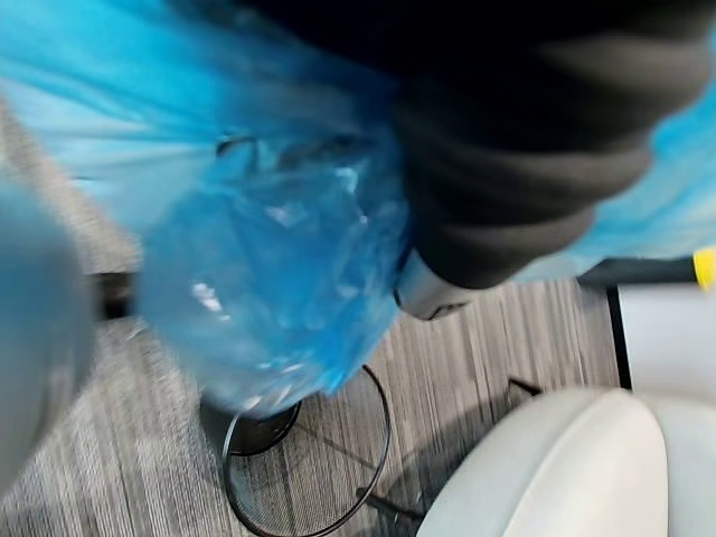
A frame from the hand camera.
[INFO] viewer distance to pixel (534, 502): 51.2cm
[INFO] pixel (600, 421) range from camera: 64.4cm
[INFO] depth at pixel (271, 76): 5.6cm
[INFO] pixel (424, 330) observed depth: 86.0cm
